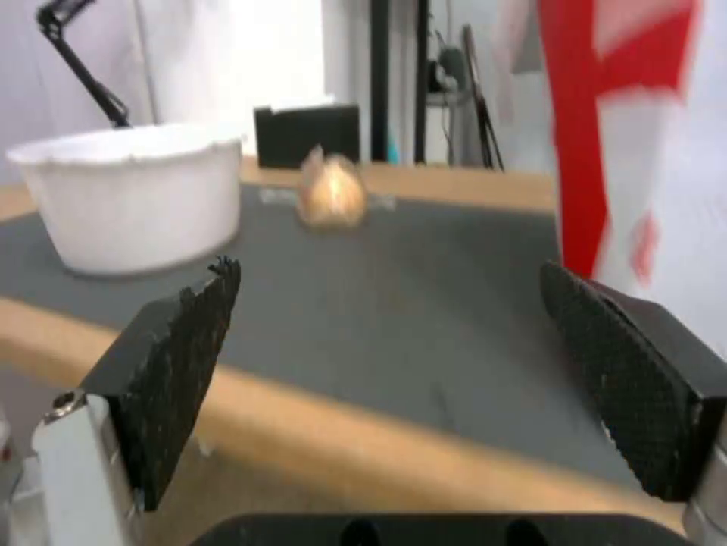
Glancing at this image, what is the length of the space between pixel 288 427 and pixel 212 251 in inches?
10.30

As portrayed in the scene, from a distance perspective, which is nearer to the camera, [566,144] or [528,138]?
[566,144]

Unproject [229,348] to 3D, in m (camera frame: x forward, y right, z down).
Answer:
(0.293, -0.108, 0.043)

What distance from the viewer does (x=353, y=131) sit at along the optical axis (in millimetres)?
800

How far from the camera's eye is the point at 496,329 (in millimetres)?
300

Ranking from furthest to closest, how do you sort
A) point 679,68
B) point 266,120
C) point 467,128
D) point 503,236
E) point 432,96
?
point 467,128 → point 432,96 → point 266,120 → point 503,236 → point 679,68

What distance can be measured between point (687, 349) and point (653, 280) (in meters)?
0.125

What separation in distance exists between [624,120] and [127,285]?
17.13 inches

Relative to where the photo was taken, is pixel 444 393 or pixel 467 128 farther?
pixel 467 128

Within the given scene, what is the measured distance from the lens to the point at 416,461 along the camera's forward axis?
0.205m

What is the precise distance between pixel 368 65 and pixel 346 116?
407 millimetres

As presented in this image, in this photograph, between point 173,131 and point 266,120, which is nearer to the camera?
point 173,131

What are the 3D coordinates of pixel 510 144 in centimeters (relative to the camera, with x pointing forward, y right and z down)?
(285.8, 111.9, -77.1)

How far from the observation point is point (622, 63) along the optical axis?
17.4 centimetres

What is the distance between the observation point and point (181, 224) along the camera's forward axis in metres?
0.391

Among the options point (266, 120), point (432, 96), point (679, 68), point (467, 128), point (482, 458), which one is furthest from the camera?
point (467, 128)

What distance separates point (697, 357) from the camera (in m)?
0.078

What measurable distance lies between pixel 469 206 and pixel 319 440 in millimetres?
424

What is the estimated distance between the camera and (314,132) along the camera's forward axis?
76.0 cm

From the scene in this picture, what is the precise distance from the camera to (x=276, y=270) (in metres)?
0.402

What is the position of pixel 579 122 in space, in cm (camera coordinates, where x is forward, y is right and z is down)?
(20.0, 11.7, -6.3)

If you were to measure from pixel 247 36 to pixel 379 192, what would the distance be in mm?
518

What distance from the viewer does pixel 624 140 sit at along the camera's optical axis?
0.590 feet
